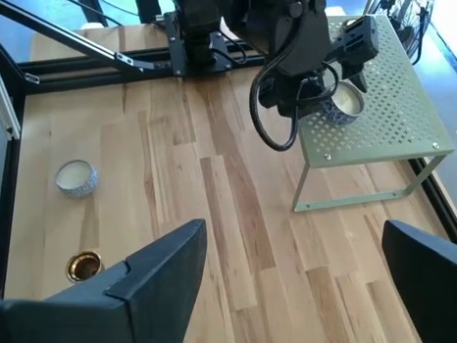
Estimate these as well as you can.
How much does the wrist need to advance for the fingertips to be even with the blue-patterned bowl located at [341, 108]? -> 0.374 meters
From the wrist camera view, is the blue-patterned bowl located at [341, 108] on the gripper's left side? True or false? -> false
